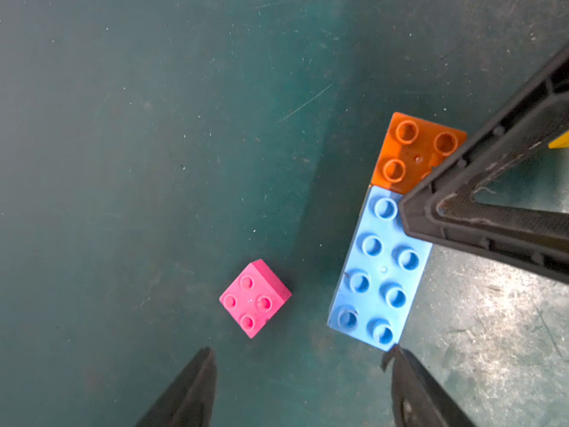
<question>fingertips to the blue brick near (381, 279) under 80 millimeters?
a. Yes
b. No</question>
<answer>a.</answer>
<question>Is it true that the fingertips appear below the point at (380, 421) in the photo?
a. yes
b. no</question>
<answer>b.</answer>
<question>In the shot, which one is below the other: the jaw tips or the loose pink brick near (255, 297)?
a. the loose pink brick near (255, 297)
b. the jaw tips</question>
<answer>b.</answer>
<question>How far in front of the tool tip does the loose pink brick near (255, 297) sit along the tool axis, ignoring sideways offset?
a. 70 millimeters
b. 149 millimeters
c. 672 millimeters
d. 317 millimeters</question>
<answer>a.</answer>
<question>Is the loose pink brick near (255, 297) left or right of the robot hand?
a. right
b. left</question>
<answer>b.</answer>
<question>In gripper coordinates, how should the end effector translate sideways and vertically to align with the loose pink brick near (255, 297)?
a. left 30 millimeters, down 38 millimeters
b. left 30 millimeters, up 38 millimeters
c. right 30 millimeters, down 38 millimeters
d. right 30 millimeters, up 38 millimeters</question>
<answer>a.</answer>
